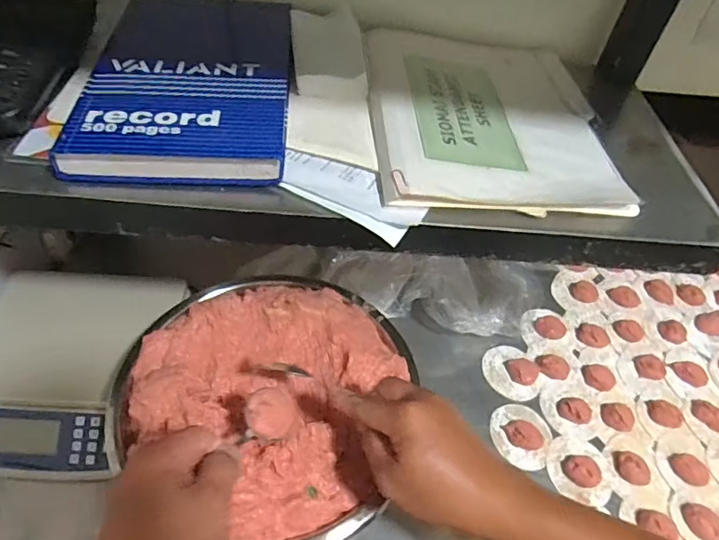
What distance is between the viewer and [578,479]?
581 mm

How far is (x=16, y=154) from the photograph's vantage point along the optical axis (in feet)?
1.381

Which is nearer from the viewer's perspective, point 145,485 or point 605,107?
point 145,485

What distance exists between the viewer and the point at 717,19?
24.81 inches

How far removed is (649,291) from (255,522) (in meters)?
0.669

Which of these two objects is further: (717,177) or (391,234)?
(717,177)

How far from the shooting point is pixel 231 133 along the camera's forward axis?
42.5cm

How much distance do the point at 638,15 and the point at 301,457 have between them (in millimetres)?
577

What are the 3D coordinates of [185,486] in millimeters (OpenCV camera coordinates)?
(-108, 133, 317)

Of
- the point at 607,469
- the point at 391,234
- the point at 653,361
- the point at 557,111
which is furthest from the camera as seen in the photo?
the point at 653,361

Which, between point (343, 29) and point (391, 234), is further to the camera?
point (343, 29)

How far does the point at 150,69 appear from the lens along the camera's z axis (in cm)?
47.2

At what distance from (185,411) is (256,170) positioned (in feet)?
0.725

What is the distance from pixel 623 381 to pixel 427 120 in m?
0.457

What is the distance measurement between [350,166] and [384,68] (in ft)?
0.523

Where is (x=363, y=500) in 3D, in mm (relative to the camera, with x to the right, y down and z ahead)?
(3, 201, 450)

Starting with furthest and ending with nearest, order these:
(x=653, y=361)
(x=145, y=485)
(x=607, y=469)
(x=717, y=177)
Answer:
1. (x=717, y=177)
2. (x=653, y=361)
3. (x=607, y=469)
4. (x=145, y=485)

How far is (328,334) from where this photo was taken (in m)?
0.527

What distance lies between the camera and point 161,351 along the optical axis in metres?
0.515

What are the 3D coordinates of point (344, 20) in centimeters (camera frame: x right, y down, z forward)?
(-1.7, -28.1, 58.0)

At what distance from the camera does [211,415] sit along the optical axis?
44.5 centimetres

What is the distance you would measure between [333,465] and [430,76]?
0.396 m

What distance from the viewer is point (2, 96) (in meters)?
0.424
